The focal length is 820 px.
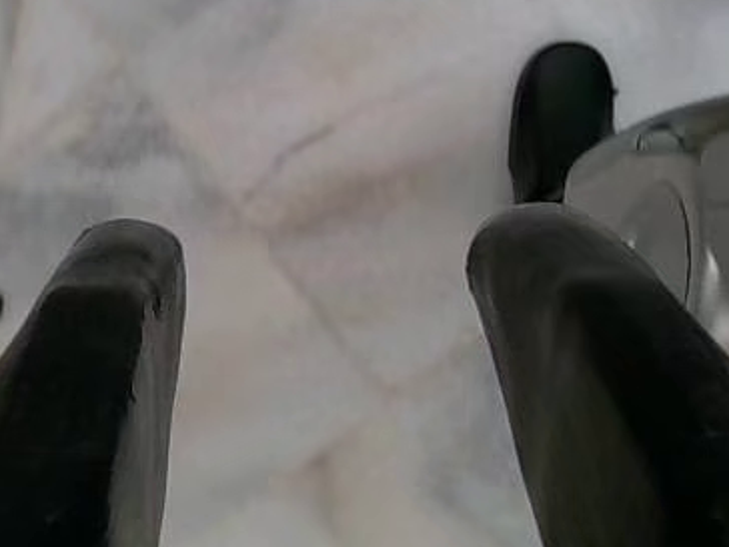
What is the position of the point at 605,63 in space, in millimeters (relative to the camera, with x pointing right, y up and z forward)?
(178, 156, 607)

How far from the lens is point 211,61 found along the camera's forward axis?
625 mm

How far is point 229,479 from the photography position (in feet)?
2.35

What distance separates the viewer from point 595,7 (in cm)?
60.3

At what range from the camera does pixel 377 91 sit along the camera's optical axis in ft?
2.05

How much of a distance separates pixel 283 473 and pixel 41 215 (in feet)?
1.00

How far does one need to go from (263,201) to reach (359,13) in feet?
0.55

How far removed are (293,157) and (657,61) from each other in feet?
0.93

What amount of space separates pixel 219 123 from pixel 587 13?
0.964 feet

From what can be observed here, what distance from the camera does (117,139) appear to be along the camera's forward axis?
645mm

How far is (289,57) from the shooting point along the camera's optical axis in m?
0.62

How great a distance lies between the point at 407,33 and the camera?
610 millimetres

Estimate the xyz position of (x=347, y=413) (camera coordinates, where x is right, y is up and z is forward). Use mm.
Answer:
(-16, -117, 694)

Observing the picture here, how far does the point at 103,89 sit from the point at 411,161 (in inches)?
10.19

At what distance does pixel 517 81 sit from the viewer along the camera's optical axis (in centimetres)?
61.8

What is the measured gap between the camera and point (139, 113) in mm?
639

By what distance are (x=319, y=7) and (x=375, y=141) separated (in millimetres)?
113

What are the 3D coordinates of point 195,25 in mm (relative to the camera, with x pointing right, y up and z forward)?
(-134, 198, 619)
